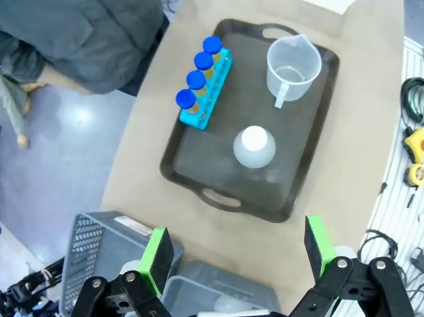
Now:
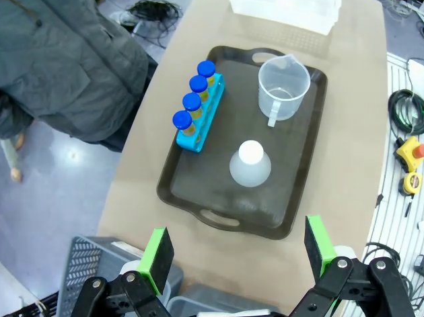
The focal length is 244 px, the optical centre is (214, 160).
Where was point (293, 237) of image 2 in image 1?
[292, 221]
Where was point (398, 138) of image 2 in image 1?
[407, 126]
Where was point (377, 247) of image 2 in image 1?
[376, 235]
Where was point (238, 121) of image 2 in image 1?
[245, 100]
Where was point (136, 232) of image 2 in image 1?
[139, 207]
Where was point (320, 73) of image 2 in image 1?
[332, 54]
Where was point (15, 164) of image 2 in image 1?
[22, 131]
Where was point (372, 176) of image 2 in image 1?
[377, 165]
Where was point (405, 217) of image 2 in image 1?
[407, 207]
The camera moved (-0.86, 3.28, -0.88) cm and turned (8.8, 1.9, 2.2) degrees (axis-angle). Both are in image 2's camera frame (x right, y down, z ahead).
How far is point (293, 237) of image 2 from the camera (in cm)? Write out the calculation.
In image 1: (292, 221)
Lens distortion: too large to triangulate
Depth by eye ≈ 47.1 cm
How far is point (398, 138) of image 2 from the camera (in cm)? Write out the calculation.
In image 1: (407, 126)
Lens distortion: too large to triangulate
Depth by eye ≈ 59.1 cm
